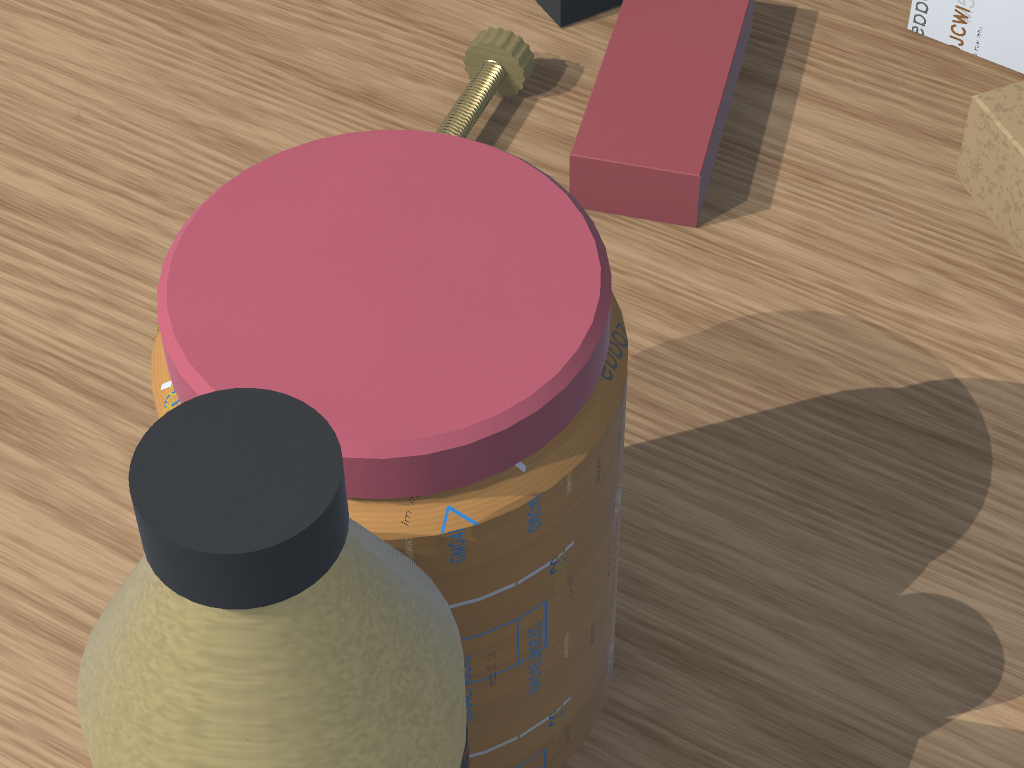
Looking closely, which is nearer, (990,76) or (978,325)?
(978,325)

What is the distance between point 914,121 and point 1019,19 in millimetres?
42

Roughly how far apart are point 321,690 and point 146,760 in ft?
0.098

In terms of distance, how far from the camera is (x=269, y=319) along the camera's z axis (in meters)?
0.369

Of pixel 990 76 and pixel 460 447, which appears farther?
pixel 990 76

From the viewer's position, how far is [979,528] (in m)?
0.494

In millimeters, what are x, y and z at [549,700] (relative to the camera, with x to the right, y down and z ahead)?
(8, 64, 421)

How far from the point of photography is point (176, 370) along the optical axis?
1.198ft

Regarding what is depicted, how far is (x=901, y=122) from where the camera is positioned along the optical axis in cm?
58.9

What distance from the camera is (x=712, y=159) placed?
571mm

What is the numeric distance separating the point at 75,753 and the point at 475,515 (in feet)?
0.463

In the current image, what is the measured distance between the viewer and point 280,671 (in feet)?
0.985

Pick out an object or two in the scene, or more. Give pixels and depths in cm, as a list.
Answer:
- jar [436, 390]: 35.7 cm
- block [660, 108]: 56.5 cm

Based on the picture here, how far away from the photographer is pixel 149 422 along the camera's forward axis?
0.518 meters

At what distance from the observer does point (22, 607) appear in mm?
482

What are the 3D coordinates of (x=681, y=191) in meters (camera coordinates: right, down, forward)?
(0.045, -0.051, 0.553)

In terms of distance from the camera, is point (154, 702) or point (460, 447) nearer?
point (154, 702)

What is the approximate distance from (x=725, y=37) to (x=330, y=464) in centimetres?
32.3
